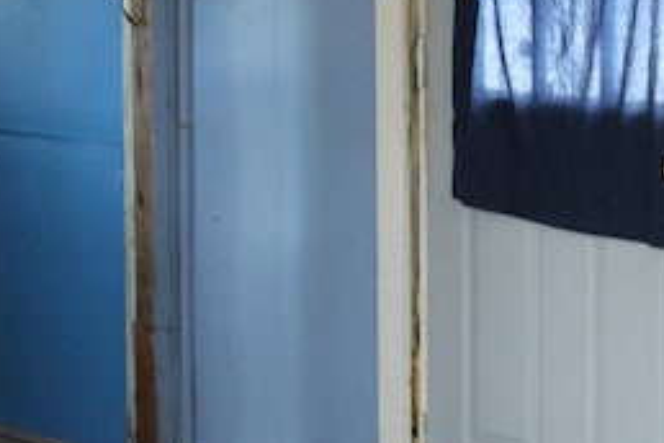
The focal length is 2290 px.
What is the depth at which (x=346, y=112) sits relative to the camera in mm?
4854

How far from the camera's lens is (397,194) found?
4729 millimetres

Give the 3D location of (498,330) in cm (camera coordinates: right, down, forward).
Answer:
(33, 22, 460)

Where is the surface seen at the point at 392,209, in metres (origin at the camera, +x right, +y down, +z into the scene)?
(0.12, -0.02, 4.75)

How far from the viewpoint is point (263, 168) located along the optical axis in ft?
16.6

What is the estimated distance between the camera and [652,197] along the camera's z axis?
4.19 m

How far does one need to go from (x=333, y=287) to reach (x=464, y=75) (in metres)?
0.64

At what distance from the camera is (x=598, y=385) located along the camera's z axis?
4.40 m

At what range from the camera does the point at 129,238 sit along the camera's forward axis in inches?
212

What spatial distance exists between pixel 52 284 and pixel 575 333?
5.73 feet

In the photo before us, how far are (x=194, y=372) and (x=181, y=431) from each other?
14 centimetres

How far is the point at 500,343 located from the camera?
15.1ft

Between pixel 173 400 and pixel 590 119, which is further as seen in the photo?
pixel 173 400

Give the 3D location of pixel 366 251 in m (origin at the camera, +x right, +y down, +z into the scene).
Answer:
(0.07, 0.06, 4.84)

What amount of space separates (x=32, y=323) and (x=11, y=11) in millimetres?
793

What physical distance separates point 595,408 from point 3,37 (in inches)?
84.8

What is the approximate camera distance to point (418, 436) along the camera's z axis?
15.8ft

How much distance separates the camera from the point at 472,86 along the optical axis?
4.52m

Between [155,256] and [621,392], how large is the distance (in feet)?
4.44

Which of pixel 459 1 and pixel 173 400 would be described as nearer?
pixel 459 1
